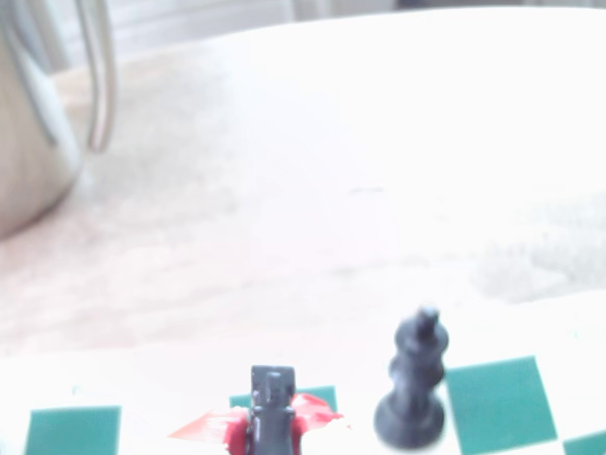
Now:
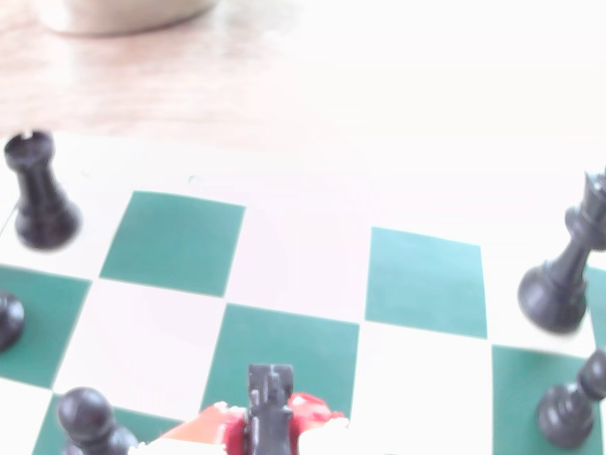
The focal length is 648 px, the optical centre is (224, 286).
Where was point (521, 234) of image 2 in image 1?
[376, 357]
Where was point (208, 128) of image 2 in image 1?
[83, 329]
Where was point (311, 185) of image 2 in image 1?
[174, 368]
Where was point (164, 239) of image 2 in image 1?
[63, 451]
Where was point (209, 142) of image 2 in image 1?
[85, 345]
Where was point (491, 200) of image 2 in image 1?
[344, 330]
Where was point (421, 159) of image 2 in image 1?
[273, 308]
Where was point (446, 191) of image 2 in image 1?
[298, 336]
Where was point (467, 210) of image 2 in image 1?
[320, 350]
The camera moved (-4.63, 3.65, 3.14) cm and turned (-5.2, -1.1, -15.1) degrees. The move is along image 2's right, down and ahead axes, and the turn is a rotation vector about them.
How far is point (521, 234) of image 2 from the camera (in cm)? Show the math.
Match in image 1: (376, 357)
Lens distortion: too large to triangulate
Depth by eye ~ 19.4 cm
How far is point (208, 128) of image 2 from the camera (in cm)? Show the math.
Match in image 1: (83, 329)
Lens distortion: small
With the camera's turn undone = (83, 329) rotated by (5.2, 1.1, 15.1) degrees = (97, 234)
Parallax in x = 97 - 208 = -111 px
Pixels from centre = 97 - 224 = -127 px
Depth = (focal length * move right - pixels from centre * move ahead) / parallax = (648 * (-4.63) - (-127) * 3.14) / (-111) = (-3000.24 - (-398.78)) / (-111) = -2601.46 / (-111) = 23.4 cm
